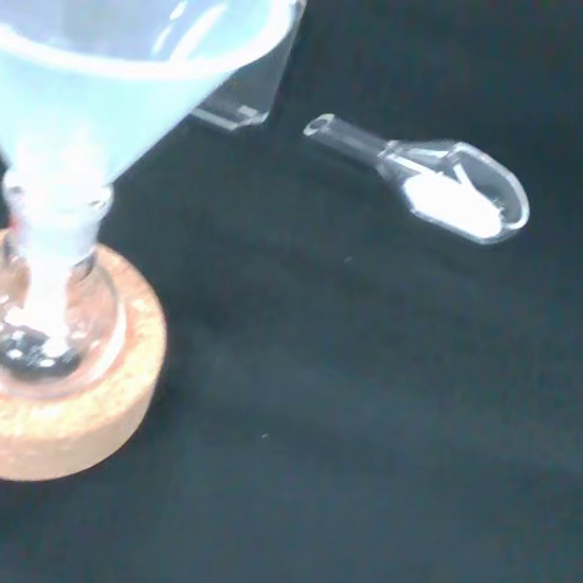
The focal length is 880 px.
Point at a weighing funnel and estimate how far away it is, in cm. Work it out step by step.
Location: (445, 183)
Edge pixels: (311, 122), (527, 218)
Span in pixels = √((527 − 311)² + (218 − 122)²) = 236 px
Actual span ≈ 10.9 cm
Distance from the camera = focal length × actual span / span in pixels = 880 × 10.9 / 236 = 40.6 cm
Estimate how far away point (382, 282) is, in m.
0.37
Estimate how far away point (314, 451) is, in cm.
32.0
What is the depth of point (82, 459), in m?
0.28
